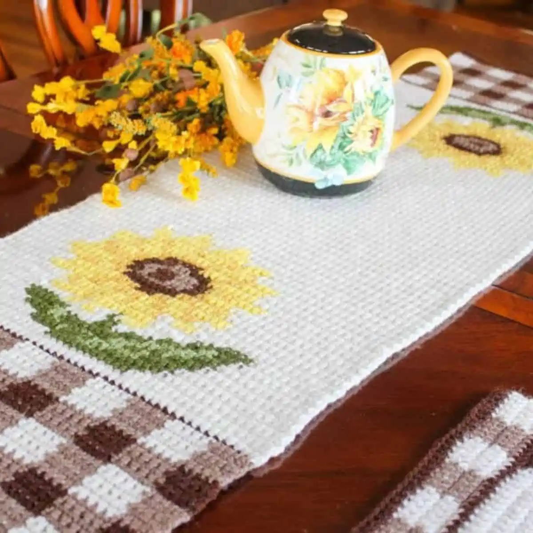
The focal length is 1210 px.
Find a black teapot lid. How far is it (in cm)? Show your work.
Location: (331, 35)
Opposite edges: (288, 31), (375, 41)
Size in pixels = sqrt((375 - 288)**2 + (41 - 31)**2) = 88 px
Real size ~ 8.0 cm
Distance = focal length * real size / size in pixels = 1210 * 8.0 / 88 = 110.0 cm
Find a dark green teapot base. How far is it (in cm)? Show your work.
Location: (309, 185)
Opposite edges: (261, 173), (366, 187)
Size in pixels = sqrt((366 - 261)**2 + (187 - 173)**2) = 106 px
Real size ~ 10.0 cm
Distance = focal length * real size / size in pixels = 1210 * 10.0 / 106 = 114.2 cm
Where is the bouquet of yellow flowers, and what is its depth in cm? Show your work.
Location: (144, 109)
Opposite edges: (31, 169), (268, 54)
Size in pixels = sqrt((268 - 31)**2 + (169 - 54)**2) = 263 px
Real size ~ 26.5 cm
Distance = focal length * real size / size in pixels = 1210 * 26.5 / 263 = 121.9 cm
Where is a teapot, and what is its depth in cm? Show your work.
Location: (323, 105)
Opposite edges: (229, 111), (447, 96)
Size in pixels = sqrt((447 - 229)**2 + (111 - 96)**2) = 219 px
Real size ~ 20.0 cm
Distance = focal length * real size / size in pixels = 1210 * 20.0 / 219 = 110.5 cm
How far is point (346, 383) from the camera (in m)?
0.915
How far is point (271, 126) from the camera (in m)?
1.119
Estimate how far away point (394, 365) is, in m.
0.949
